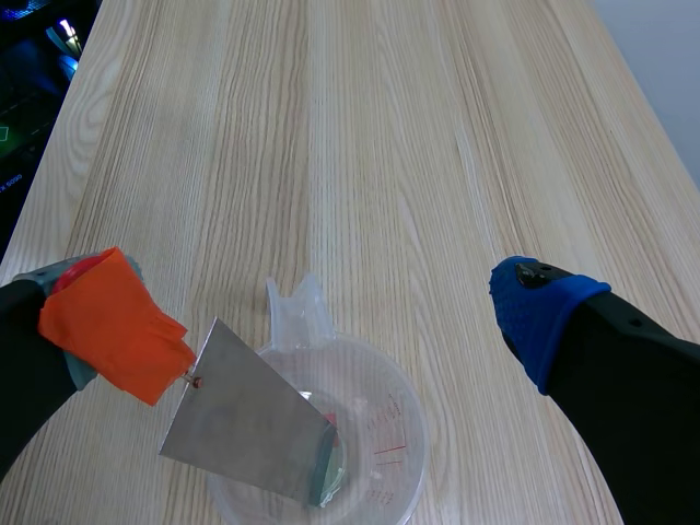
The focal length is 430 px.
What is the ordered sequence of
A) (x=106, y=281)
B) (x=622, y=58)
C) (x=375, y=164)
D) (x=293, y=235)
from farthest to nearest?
(x=622, y=58)
(x=375, y=164)
(x=293, y=235)
(x=106, y=281)

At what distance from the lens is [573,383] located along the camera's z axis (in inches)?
3.45

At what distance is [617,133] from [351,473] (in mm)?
435

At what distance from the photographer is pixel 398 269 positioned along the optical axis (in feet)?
1.079

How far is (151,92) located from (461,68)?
0.314 m

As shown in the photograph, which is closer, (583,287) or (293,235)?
(583,287)

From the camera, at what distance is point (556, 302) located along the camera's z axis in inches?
3.51

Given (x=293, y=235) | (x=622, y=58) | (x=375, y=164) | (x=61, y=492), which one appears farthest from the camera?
(x=622, y=58)

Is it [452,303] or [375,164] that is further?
[375,164]

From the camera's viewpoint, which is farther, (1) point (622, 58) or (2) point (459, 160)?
(1) point (622, 58)

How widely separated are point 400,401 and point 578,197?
0.967ft

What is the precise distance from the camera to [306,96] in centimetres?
40.4

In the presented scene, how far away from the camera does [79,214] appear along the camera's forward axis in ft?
1.007

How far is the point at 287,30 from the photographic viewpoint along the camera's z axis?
448 mm

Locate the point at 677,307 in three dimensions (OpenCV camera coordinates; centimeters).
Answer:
(26.9, 3.9, 35.3)

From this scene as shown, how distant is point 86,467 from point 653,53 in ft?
2.502

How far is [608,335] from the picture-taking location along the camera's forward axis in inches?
3.03

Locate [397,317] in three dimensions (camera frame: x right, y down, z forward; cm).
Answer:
(3.0, 4.1, 30.9)

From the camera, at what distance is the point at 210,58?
1.342ft

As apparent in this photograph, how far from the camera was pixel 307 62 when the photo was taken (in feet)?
1.404

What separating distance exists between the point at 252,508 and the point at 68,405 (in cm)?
12.3

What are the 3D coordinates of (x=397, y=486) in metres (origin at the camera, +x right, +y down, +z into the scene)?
(0.018, 0.101, 0.190)

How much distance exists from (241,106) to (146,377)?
34.6 cm
